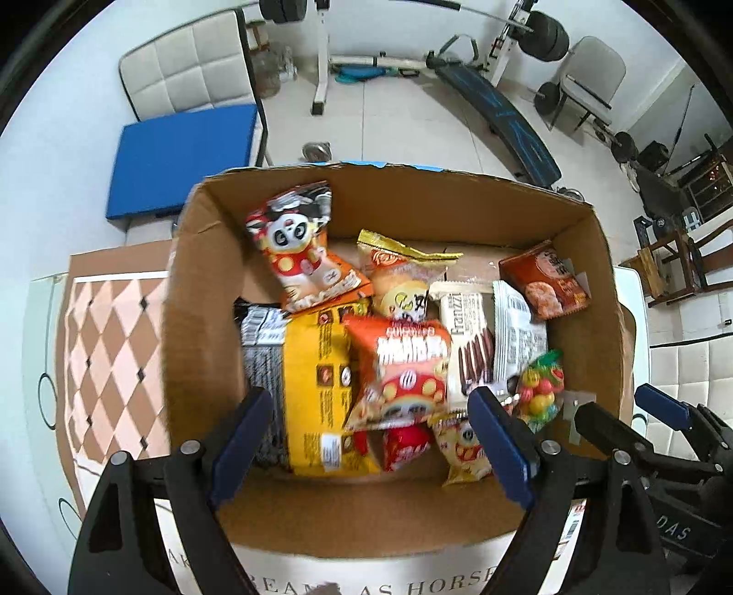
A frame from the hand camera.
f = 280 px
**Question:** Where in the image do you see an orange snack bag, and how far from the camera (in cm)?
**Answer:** (399, 366), 16.8cm

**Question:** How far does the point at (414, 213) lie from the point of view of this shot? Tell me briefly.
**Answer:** Somewhere near 22.3cm.

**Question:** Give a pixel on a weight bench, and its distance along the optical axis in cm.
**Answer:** (504, 115), 106.0cm

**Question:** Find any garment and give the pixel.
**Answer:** I don't see the garment anywhere in the frame.

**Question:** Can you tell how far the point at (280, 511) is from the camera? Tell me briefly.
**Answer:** Approximately 16.1cm.

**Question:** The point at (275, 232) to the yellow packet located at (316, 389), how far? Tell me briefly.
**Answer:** Approximately 11.9cm.

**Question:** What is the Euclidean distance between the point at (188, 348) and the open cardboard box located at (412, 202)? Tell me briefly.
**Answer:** Close to 19.8cm.

